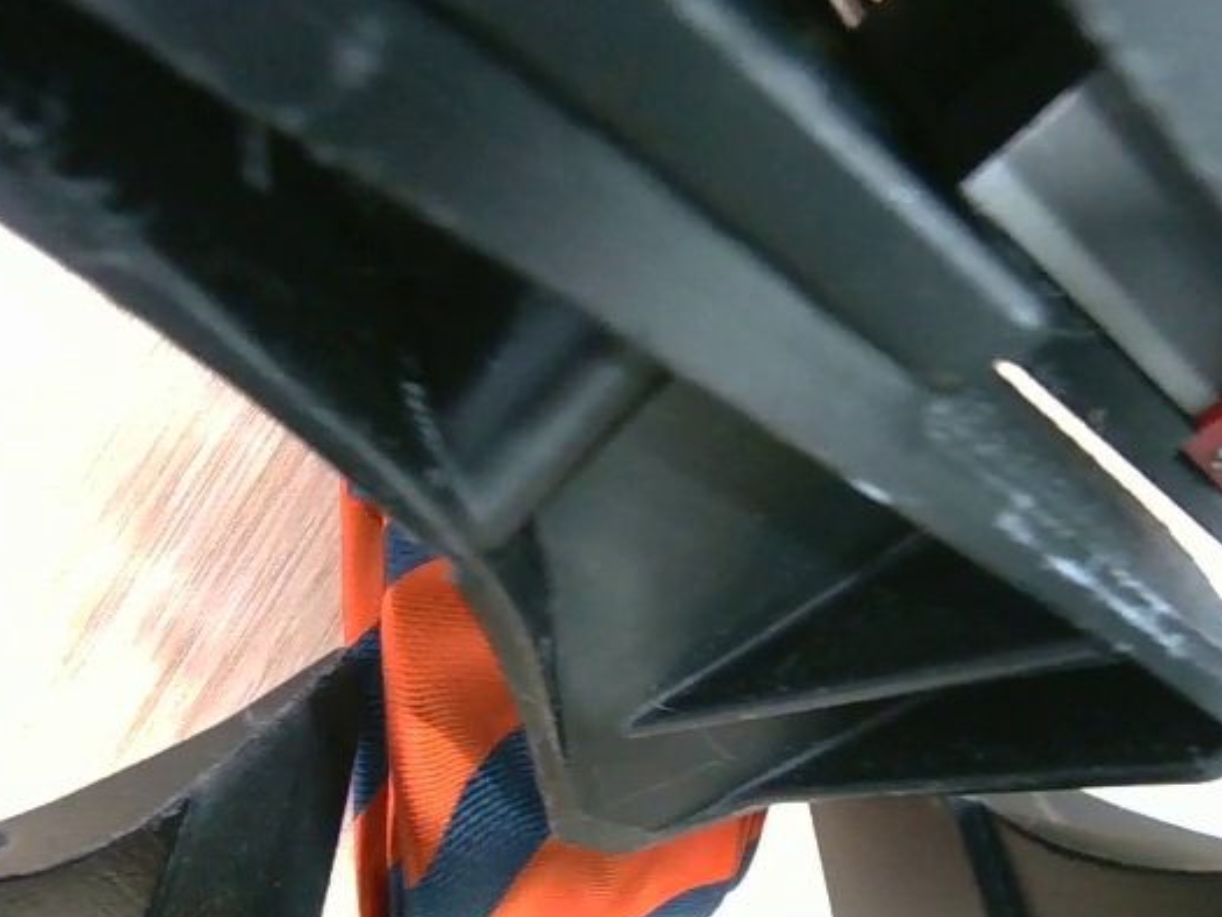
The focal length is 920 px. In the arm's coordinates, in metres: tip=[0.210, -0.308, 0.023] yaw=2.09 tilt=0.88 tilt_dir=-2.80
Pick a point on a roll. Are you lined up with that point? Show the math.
Roll: pixel (450, 787)
Where the gripper would land, going straight down: (581, 671)
Gap right in the image: about -0.024 m
Gap up in the image: about -0.008 m
Image right, in the arm's axes = (cos(yaw), sin(yaw)) = (cos(2.09), sin(2.09)) = (-0.496, 0.868)
Image up, in the arm's axes = (-sin(yaw), cos(yaw)) = (-0.868, -0.496)
Move = gap right * image right + gap up * image up = -0.024 * (-0.496, 0.868) + (-0.008) * (-0.868, -0.496) = (0.019, -0.017) m
Goal = tip + move = (0.210, -0.308) + (0.019, -0.017) = (0.229, -0.325) m
Distance to move = sqrt(0.019^2 + (-0.017)^2) = 0.025 m
Lined up (within 0.02 m)? 0.025 >= 0.02, so no
